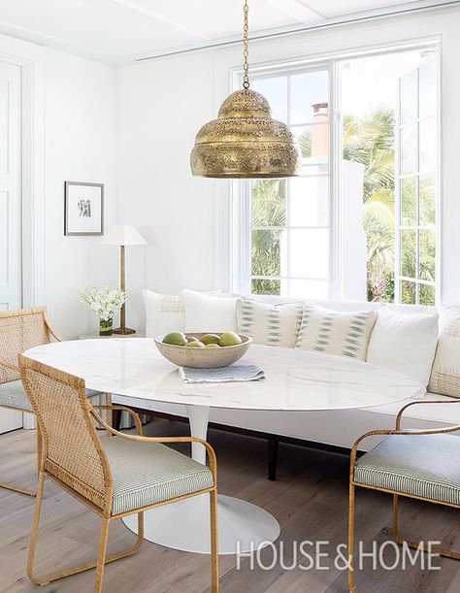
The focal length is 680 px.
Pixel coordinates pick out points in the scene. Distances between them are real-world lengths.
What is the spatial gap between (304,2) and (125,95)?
5.77 feet

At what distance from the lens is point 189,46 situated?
14.7 ft

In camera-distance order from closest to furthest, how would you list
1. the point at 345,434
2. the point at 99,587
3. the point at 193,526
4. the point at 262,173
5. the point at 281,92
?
1. the point at 99,587
2. the point at 262,173
3. the point at 193,526
4. the point at 345,434
5. the point at 281,92

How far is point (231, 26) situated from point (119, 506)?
3.07 meters

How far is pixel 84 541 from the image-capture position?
280cm

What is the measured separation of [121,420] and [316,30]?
2.72m

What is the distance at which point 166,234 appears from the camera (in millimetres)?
4895

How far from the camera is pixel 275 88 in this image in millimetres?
4469

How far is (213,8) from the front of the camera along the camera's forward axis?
3.78 m

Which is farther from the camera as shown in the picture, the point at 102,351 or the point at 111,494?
the point at 102,351

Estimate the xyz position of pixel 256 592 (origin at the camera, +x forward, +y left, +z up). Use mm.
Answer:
(2422, -94, -1048)

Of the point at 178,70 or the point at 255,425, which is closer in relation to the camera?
the point at 255,425

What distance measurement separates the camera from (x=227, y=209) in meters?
4.61

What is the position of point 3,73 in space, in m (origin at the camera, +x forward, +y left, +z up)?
(4.28, 1.42, 1.40)

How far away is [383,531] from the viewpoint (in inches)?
114

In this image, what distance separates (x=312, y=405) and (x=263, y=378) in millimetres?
392

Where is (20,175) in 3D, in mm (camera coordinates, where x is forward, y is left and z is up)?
(4461, 1364, 791)

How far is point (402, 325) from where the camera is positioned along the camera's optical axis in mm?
3596

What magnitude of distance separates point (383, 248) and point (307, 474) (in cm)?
618

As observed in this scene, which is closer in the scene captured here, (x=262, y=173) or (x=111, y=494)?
(x=111, y=494)

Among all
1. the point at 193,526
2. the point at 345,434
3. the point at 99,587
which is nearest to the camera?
the point at 99,587

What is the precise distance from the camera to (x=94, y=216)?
4.90m

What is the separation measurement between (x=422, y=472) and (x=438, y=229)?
1.89 metres
